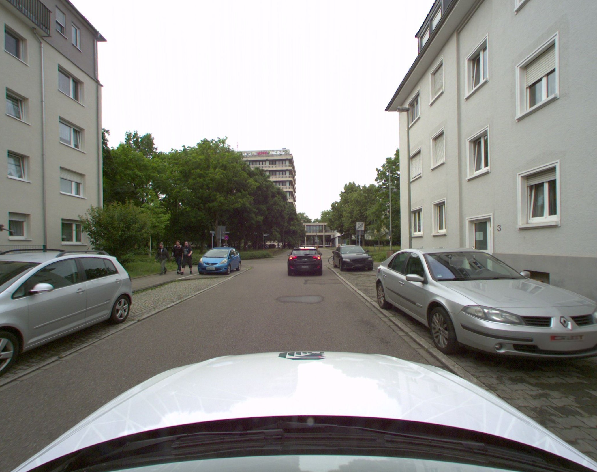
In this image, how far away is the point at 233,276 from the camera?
1502 cm

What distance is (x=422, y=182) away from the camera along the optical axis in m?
14.6

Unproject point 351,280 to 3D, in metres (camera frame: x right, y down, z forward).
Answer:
(2.32, 1.88, 11.98)

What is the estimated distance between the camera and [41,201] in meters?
14.1

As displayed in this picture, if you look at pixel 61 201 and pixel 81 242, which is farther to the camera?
pixel 81 242

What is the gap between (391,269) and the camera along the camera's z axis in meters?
6.06

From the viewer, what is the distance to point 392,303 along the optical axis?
5974 millimetres

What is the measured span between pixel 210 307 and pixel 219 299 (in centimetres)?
122

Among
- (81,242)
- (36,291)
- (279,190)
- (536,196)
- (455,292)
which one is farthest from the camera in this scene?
(279,190)

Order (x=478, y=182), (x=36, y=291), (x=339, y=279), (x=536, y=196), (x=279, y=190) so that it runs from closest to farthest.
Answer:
(x=36, y=291) → (x=536, y=196) → (x=478, y=182) → (x=339, y=279) → (x=279, y=190)

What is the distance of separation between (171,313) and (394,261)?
540 cm

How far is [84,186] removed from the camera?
17.0m

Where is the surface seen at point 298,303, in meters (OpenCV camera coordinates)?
(0.02, 1.76, 7.28)

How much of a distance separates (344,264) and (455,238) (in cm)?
543

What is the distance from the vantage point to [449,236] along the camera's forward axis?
11957mm

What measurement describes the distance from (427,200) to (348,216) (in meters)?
44.6

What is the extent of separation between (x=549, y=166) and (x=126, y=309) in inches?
429

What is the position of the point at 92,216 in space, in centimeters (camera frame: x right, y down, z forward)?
(-1286, -115, 1754)

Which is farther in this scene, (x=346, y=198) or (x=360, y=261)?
(x=346, y=198)

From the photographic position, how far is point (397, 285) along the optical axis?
5.41 meters

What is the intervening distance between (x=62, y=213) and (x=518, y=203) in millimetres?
20492

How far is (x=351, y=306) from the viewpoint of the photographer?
22.7ft

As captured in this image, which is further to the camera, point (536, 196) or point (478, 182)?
point (478, 182)
